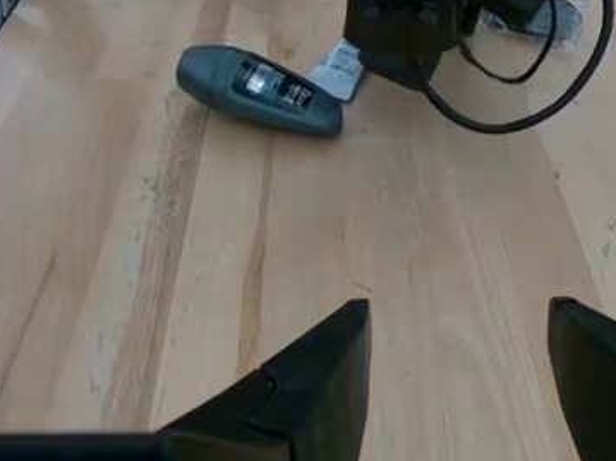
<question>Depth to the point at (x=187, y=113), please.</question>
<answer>around 41.4 centimetres</answer>
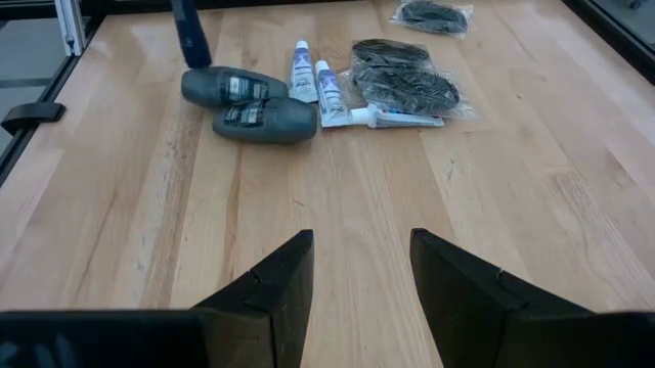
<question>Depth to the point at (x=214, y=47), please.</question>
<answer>around 45.7 centimetres</answer>
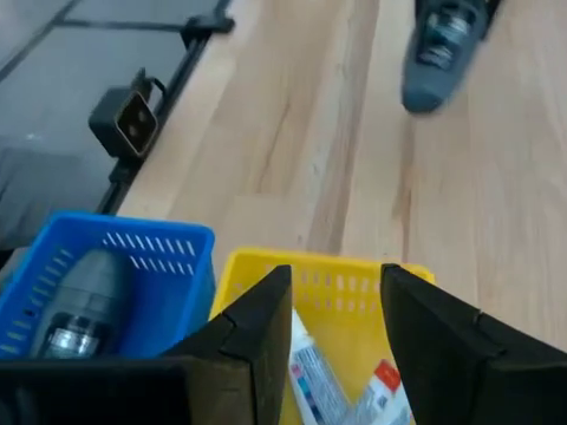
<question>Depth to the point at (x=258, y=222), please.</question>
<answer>around 29.5 centimetres</answer>
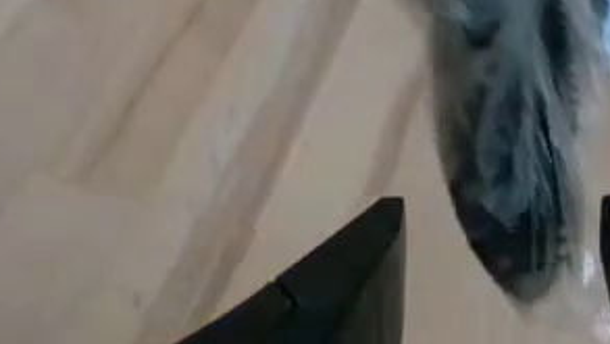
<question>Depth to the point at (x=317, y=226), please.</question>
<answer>around 30.3 centimetres</answer>
